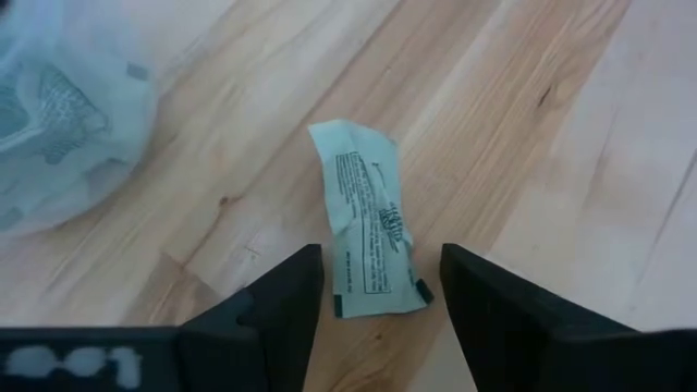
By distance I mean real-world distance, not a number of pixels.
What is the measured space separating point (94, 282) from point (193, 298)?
1.24 inches

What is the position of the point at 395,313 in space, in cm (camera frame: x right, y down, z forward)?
(1.4, 3.4, 10.7)

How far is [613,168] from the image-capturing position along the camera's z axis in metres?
0.12

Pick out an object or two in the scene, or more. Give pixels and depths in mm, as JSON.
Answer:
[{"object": "filled cup", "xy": [54, 120], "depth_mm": 95}]

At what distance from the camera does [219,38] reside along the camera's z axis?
5.22 inches

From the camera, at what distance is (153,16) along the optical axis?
0.14 m

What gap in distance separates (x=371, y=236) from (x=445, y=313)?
0.03m

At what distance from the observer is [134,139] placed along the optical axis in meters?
0.11

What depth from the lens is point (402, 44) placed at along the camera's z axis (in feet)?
0.44

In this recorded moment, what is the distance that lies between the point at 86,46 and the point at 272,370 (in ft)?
0.42

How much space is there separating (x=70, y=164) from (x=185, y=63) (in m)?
0.05

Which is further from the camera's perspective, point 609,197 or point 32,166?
point 609,197

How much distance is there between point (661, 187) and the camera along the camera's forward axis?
0.393 ft

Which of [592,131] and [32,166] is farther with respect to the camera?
[592,131]

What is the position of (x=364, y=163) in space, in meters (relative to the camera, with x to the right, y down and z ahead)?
(0.004, -0.012, 0.117)

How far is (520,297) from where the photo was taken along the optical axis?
7.1 cm

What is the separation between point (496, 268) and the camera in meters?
0.09
